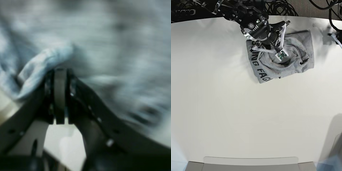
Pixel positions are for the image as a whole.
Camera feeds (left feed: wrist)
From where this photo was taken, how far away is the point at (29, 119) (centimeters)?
6.2 cm
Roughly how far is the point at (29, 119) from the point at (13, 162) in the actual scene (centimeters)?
2.9 cm
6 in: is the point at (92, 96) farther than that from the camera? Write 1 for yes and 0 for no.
0
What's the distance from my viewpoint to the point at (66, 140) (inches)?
6.9 in
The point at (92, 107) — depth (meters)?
0.076 m
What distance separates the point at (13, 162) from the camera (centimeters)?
3.5 cm
